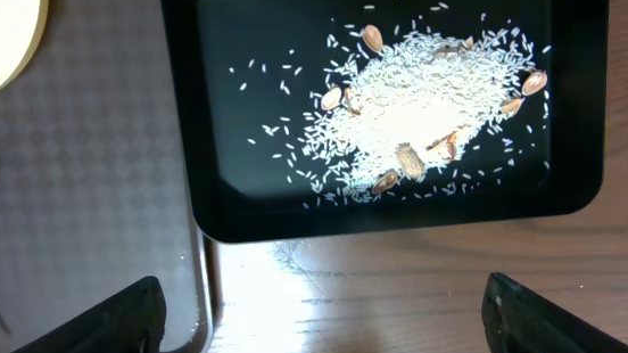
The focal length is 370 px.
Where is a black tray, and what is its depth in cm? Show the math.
Location: (232, 26)
Endpoints: (179, 105), (603, 105)
Apparent size = 603 - 179 = 424 px
Real size: about 27.7 cm
Depth = focal length * real size / apparent size = 370 * 27.7 / 424 = 24.2 cm
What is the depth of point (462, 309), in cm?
30.1
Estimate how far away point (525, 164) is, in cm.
27.7
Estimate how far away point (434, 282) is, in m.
0.30
